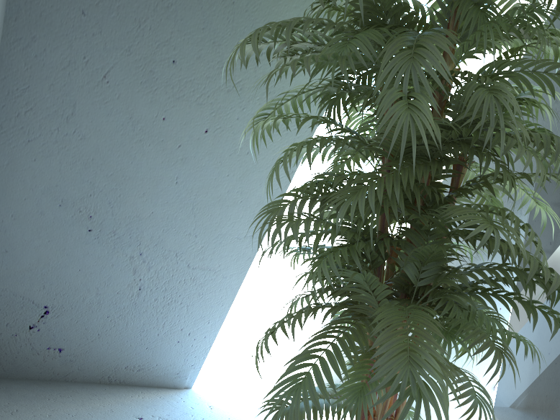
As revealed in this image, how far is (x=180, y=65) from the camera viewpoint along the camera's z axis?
7.22ft

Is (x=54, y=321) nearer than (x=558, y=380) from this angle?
No

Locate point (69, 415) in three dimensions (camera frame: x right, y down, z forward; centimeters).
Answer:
(-88, 86, 268)

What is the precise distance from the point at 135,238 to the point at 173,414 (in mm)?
861

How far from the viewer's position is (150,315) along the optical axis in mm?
2950

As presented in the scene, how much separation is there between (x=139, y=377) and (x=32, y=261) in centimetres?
93

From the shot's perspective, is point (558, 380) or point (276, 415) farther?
point (558, 380)

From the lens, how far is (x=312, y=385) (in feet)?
4.45

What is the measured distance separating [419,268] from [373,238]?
0.13 meters

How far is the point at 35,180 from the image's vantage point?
238 cm

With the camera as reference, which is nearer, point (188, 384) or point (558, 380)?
point (558, 380)

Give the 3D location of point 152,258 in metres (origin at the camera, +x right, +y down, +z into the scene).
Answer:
(-0.54, 0.21, 2.73)

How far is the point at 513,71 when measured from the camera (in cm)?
157

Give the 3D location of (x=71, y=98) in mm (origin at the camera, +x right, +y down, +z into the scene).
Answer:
(-704, -377, 2202)

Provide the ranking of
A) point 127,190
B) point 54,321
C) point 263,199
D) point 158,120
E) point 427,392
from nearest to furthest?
point 427,392 → point 158,120 → point 127,190 → point 263,199 → point 54,321

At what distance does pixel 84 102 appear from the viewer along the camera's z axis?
2.22m

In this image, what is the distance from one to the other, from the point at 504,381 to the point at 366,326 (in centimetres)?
161

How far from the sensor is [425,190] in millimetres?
1559

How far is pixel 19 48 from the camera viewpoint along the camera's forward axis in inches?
81.2

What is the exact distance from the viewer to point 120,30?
6.84 feet

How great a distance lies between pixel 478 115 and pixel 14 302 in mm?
2209

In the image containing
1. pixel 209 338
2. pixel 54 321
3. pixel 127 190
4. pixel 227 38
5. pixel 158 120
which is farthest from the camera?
pixel 209 338

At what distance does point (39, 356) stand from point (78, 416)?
445 mm
